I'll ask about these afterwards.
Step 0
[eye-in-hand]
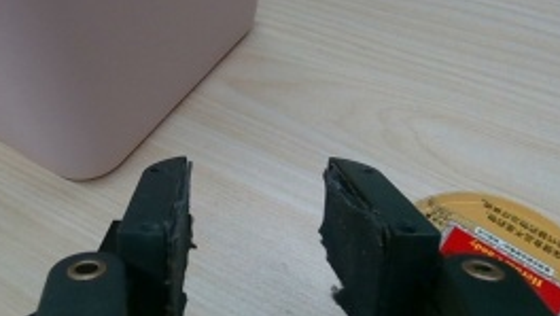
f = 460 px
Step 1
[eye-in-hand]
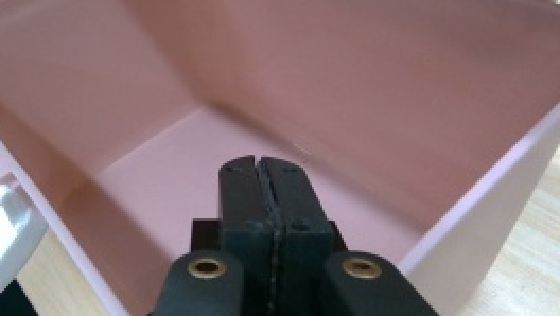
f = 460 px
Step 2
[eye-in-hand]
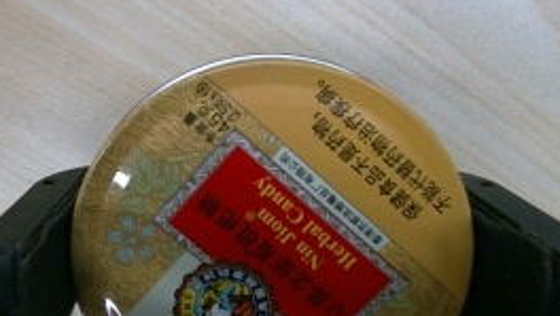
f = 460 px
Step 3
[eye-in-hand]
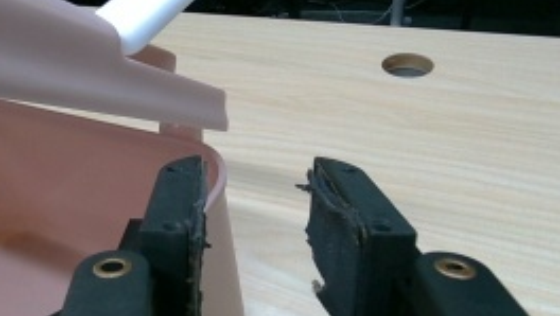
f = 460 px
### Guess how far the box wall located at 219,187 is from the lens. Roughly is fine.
Roughly 185 millimetres

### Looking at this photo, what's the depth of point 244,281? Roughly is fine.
Roughly 299 millimetres

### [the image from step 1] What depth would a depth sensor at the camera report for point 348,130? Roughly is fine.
Roughly 257 millimetres

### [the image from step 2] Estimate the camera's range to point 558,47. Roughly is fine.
Roughly 127 millimetres

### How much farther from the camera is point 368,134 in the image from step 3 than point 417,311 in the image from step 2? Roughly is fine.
336 millimetres

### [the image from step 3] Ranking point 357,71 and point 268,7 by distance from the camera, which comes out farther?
Point 268,7

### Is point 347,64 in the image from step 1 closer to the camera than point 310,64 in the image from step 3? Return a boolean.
True

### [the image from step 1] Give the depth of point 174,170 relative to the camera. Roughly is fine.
Roughly 290 millimetres

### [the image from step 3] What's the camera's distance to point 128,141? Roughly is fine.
Roughly 224 millimetres

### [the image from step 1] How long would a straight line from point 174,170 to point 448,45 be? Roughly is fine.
Roughly 174 millimetres

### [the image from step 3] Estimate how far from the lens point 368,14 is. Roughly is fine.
Roughly 2011 millimetres

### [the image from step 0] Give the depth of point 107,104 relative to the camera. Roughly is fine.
Roughly 167 millimetres

